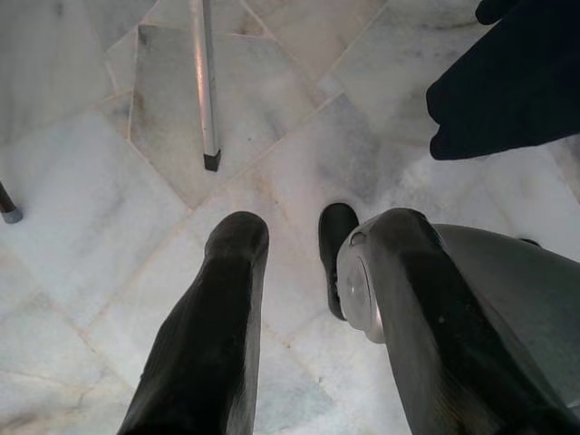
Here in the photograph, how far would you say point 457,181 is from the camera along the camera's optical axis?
602 mm

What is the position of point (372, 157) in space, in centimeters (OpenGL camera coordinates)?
(12.9, 9.7, -60.3)

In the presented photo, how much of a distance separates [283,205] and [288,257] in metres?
0.09

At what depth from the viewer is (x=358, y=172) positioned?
0.60 m

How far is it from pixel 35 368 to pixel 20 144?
37.0 centimetres

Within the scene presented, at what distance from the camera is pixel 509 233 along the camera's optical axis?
1.972 ft

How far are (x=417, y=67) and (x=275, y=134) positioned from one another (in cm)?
25.9

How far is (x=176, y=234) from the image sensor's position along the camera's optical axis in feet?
1.98

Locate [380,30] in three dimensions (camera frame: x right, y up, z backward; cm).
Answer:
(14.4, 30.7, -60.7)

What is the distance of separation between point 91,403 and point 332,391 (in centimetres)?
39.4

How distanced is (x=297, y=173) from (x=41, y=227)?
0.43m

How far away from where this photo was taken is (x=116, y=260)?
1.982ft

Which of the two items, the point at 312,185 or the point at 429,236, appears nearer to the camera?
the point at 429,236

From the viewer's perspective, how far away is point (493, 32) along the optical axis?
0.30 meters

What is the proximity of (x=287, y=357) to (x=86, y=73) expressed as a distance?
57.1cm

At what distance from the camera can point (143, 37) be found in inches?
23.84

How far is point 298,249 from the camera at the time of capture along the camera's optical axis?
60.0 centimetres

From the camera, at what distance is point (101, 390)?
600 millimetres

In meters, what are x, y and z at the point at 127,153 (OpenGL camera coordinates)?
(-0.273, 0.103, -0.606)

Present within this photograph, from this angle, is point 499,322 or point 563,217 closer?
point 499,322
